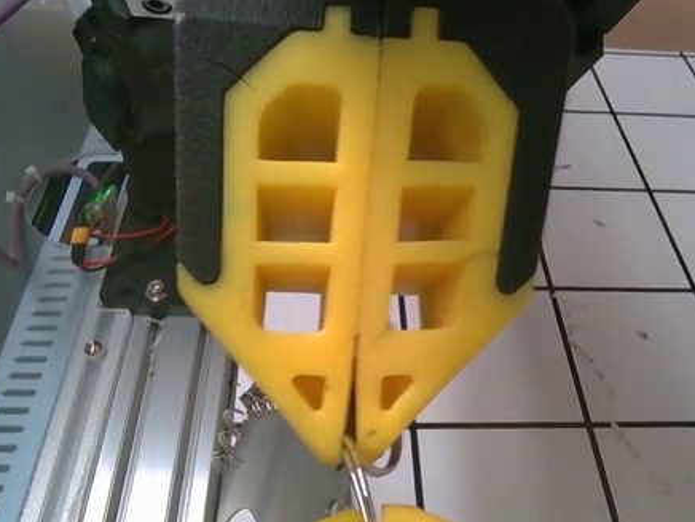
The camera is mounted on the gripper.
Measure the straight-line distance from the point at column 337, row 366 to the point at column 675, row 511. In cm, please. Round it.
30 centimeters

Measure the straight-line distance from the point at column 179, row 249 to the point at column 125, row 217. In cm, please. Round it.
36 centimeters

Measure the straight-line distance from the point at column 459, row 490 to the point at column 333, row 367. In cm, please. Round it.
25 centimeters

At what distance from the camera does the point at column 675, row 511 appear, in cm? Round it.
31 centimeters

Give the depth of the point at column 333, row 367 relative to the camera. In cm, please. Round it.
9 centimeters

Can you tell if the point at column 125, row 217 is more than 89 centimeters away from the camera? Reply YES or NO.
NO

